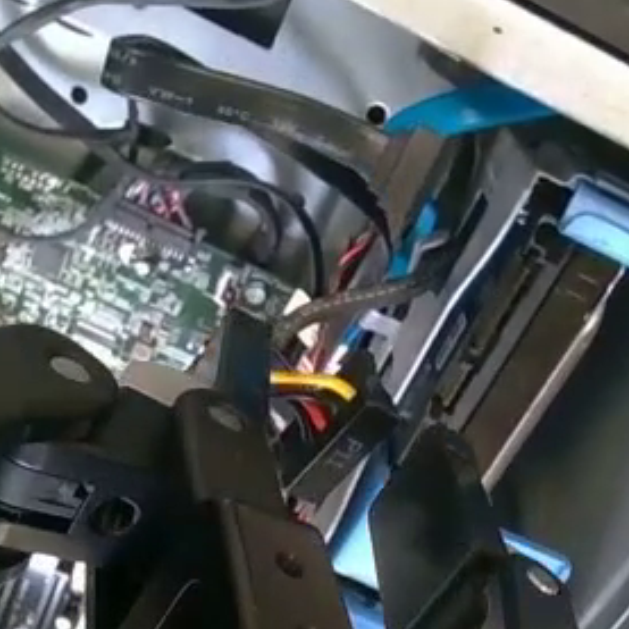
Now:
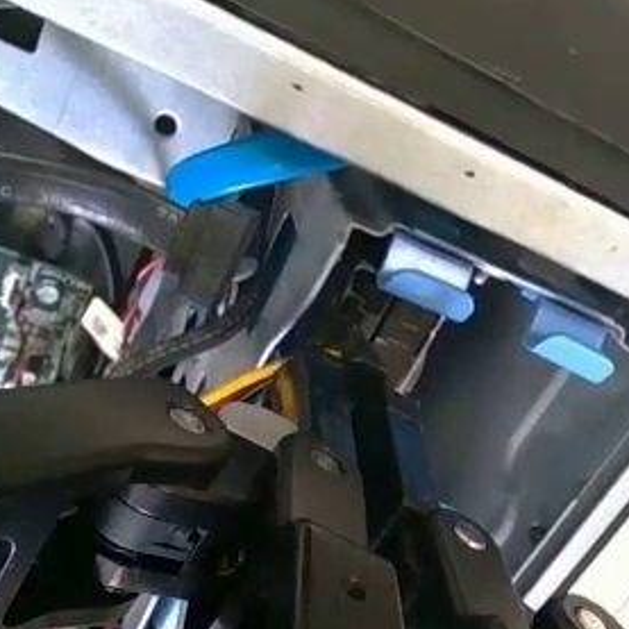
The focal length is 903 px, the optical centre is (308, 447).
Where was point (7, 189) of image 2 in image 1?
[247, 114]
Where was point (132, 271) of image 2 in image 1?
[335, 275]
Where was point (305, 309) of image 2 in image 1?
[486, 262]
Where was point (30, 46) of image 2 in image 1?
[268, 43]
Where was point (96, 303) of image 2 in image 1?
[297, 298]
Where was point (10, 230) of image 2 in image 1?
[228, 237]
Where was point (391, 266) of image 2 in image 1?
[572, 212]
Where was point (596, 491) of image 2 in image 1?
out of view
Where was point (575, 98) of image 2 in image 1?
out of view
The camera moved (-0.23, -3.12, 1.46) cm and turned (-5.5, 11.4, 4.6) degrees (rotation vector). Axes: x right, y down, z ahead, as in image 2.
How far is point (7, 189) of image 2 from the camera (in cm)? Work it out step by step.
Match in image 1: (247, 114)
Lens distortion: small
With the camera's turn undone = (247, 114) rotated by (5.5, -11.4, -4.6) degrees = (22, 10)
Disparity in y = 10 - 189 = -179 px
Pixels from centre = 10 - 447 = -437 px
Depth = (focal length × move down - pixels from centre × move ahead) / disparity = (903 × (-3.12) - (-437) × 1.46) / (-179) = (-2817.36 - (-638.02)) / (-179) = -2179.34 / (-179) = 12.2 cm
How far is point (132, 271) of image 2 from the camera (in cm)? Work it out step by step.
Match in image 1: (335, 275)
Lens distortion: small
With the camera's turn undone = (335, 275) rotated by (5.5, -11.4, -4.6) degrees = (134, 185)
Disparity in y = 185 - 271 = -86 px
Pixels from centre = 185 - 447 = -262 px
Depth = (focal length × move down - pixels from centre × move ahead) / disparity = (903 × (-3.12) - (-262) × 1.46) / (-86) = (-2817.36 - (-382.52)) / (-86) = -2434.84 / (-86) = 28.3 cm
